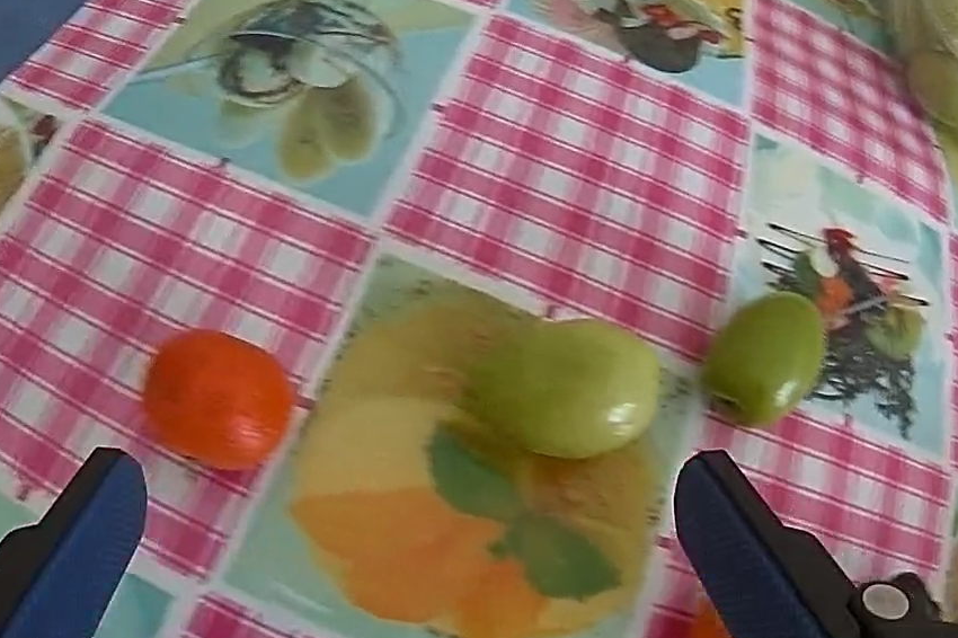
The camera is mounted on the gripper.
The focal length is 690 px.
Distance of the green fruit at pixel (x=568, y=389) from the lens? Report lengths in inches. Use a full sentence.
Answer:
The distance between the lens and the green fruit at pixel (x=568, y=389) is 7.0 in.
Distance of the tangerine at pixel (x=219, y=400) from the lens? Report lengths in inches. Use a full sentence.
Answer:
The distance between the lens and the tangerine at pixel (x=219, y=400) is 6.5 in.
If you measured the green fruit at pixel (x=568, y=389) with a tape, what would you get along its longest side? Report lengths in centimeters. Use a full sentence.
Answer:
Along its longest axis, the green fruit at pixel (x=568, y=389) measures 5.7 cm.
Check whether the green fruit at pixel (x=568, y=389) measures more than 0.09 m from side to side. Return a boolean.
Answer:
False
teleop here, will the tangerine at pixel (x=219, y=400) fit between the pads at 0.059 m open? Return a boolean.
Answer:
True
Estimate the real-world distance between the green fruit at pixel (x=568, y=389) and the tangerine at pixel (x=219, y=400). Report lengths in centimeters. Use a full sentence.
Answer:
The distance from the green fruit at pixel (x=568, y=389) to the tangerine at pixel (x=219, y=400) is 9.0 cm.
